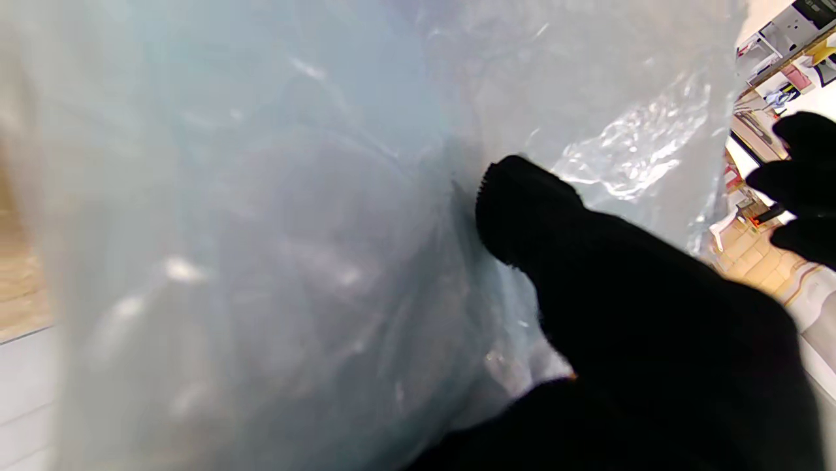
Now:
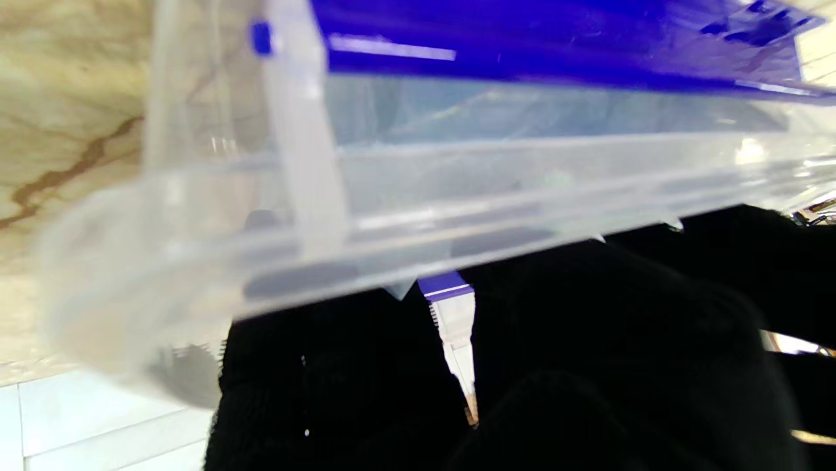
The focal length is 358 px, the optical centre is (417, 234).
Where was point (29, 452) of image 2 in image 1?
out of view
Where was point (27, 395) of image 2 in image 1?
out of view
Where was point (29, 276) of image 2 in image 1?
out of view
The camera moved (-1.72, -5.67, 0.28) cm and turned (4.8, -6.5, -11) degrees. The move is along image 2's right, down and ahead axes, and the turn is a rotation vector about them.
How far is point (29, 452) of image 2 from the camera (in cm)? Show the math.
In image 1: out of view, so can't triangulate
Depth by eye: about 23.7 cm
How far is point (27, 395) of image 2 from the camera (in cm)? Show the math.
In image 1: out of view, so can't triangulate
Depth by eye: about 24.5 cm
